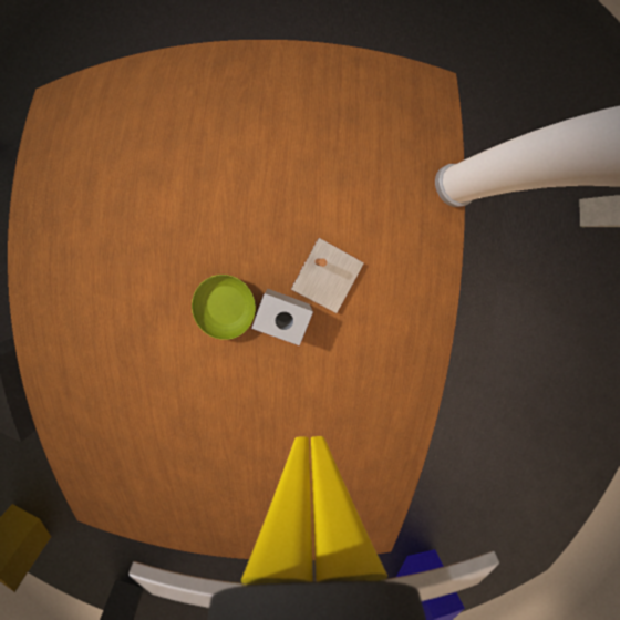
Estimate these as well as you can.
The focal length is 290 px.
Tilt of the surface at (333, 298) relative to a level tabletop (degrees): 0
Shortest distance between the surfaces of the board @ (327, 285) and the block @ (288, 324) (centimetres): 1
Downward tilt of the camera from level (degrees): 79
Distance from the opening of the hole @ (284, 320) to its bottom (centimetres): 6
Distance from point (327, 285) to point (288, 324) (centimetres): 10
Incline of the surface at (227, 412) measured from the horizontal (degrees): 0
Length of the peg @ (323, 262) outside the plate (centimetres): 6
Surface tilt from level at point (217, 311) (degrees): 0
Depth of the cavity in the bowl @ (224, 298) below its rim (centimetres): 3
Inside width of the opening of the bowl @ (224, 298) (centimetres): 11
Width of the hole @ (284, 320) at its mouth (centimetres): 3
